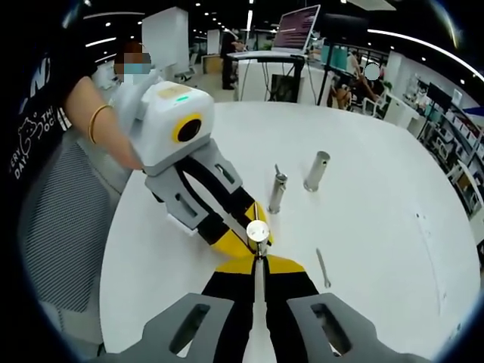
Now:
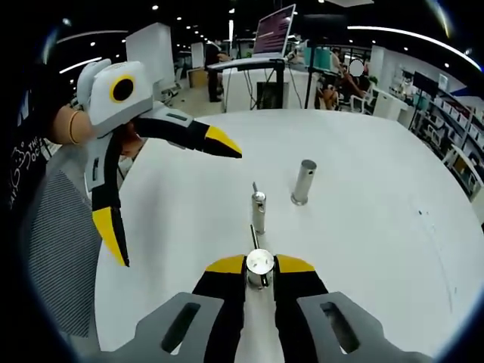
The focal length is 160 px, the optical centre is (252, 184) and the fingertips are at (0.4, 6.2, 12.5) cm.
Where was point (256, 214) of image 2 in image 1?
[276, 192]
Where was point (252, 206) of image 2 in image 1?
[274, 184]
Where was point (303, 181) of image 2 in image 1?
[316, 170]
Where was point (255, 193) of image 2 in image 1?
[278, 173]
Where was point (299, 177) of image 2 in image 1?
[314, 165]
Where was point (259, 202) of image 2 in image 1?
[281, 181]
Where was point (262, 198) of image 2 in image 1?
[284, 178]
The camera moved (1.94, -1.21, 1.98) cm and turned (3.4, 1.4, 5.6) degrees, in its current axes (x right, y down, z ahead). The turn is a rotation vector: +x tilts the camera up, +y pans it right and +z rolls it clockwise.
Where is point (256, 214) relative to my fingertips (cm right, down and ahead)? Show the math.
In image 1: (276, 192)
Lens distortion: small
Corrected for the turn = (276, 192) rotated by (-3.4, -1.4, -5.6) degrees = (273, 199)
Parallax in x = 273 - 256 = 17 px
Pixels from centre = 273 - 252 = 21 px
Depth = (focal length · move right - pixels from centre · move ahead) / parallax = (160 · 1.94 - 21 · 1.98) / 17 = (310.4 - 41.58) / 17 = 268.82 / 17 = 15.8 cm
Right of the camera = (x - centre x) · depth / focal length = (256 - 252) · 15.8 / 160 = 0.4 cm
Down from the camera = (y - centre y) · depth / focal length = (214 - 184) · 15.8 / 160 = 3.0 cm
From the fingertips = (right, down, depth) - fingertips = (0.4, 3.0, 15.8) - (0.4, 6.2, 12.5) = (0.0, -3.2, 3.3) cm
Is that point where the fingertips would close? no
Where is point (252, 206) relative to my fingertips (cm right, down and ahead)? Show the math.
In image 1: (274, 184)
Lens distortion: too large to triangulate
Depth by eye ≈ 15.6 cm
Right of the camera = (x - centre x) · depth / focal length = (252 - 252) · 15.6 / 160 = 0.0 cm
Down from the camera = (y - centre y) · depth / focal length = (206 - 184) · 15.6 / 160 = 2.1 cm
From the fingertips = (right, down, depth) - fingertips = (0.0, 2.1, 15.6) - (0.4, 6.2, 12.5) = (-0.4, -4.1, 3.1) cm
Is that point where the fingertips would close? no
